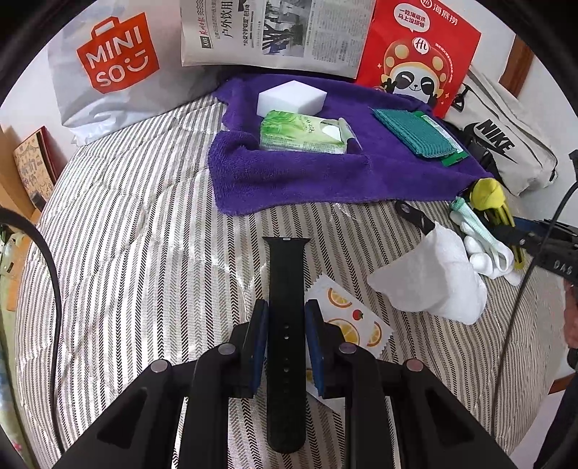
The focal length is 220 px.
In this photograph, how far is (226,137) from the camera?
4.96 inches

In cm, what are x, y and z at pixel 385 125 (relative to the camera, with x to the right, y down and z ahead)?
(14.1, -17.6, 25.1)

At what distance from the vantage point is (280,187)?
154 millimetres

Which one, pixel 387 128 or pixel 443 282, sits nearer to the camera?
pixel 443 282

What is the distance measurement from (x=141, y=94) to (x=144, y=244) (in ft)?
0.676

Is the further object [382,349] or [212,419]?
[382,349]

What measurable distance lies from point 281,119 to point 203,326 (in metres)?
0.180

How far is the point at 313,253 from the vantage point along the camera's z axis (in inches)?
5.85

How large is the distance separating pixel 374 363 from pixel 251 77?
32.6 centimetres

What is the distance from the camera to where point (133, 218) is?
0.146 m

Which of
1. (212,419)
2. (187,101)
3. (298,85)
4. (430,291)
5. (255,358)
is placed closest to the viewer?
(212,419)

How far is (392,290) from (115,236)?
0.211 metres

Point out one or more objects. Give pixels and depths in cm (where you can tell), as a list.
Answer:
- yellow pouch [489,191]
- tissue pack [303,135]: 16.6 cm
- green packet [455,156]: 23.3 cm
- bed [126,252]: 13.1 cm
- teal cloth [415,135]: 22.8 cm
- black clip [414,214]: 17.5 cm

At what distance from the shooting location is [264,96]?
193 mm

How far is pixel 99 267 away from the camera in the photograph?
0.123 meters

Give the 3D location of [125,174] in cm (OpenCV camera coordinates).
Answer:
(-15.9, -7.6, 16.8)

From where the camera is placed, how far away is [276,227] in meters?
0.156

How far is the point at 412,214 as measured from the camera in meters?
0.174
